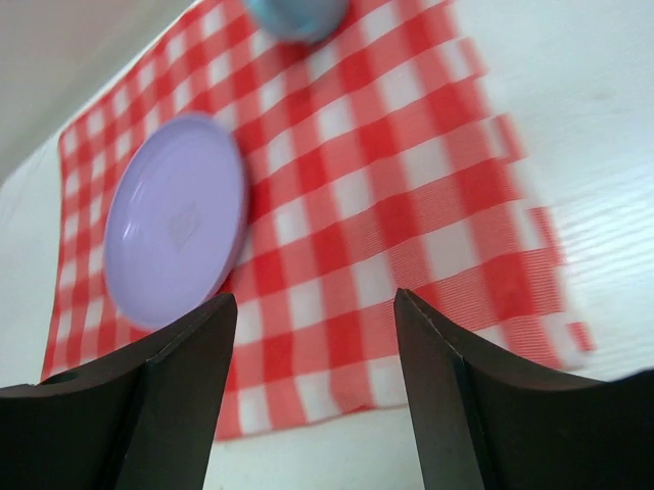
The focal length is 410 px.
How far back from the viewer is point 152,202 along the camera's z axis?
0.415 meters

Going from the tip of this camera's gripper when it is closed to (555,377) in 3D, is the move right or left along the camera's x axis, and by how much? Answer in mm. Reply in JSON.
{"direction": "right", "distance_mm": 44}

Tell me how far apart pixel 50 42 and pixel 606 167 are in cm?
62.2

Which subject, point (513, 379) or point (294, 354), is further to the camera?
point (294, 354)

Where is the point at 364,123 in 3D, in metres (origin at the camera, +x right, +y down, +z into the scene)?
(0.026, -0.091, 0.293)

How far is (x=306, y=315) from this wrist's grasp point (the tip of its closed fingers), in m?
0.140

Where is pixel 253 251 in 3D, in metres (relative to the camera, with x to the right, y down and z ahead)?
(-0.060, 0.003, 0.325)

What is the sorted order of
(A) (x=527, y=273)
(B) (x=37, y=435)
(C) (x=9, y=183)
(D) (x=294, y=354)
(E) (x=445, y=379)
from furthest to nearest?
(C) (x=9, y=183) → (D) (x=294, y=354) → (A) (x=527, y=273) → (E) (x=445, y=379) → (B) (x=37, y=435)

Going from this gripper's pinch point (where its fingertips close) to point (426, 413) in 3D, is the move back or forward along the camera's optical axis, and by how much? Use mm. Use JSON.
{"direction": "back", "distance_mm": 46}

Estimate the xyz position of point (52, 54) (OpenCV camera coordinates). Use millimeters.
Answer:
(-362, -254, 523)

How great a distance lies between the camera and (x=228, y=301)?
138mm

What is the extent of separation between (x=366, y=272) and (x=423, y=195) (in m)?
0.061

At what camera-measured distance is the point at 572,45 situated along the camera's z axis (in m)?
0.232

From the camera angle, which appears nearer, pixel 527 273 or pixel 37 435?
pixel 37 435

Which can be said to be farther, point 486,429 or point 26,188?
point 26,188

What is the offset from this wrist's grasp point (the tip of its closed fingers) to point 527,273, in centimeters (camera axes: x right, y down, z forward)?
(10.3, -0.7, 4.8)

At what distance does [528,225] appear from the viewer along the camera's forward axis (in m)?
0.206

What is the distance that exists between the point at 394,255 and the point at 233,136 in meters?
0.205

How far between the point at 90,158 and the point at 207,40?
0.234 metres

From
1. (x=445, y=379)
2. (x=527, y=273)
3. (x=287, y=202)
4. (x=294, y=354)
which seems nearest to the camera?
(x=445, y=379)

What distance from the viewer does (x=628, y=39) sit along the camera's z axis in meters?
0.217

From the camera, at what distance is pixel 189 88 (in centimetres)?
42.2

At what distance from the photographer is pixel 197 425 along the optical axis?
0.105 meters

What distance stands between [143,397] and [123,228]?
38.9cm

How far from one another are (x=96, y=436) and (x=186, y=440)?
0.132ft

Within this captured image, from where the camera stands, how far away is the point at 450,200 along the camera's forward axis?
0.789ft

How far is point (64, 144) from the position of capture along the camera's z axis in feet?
1.832
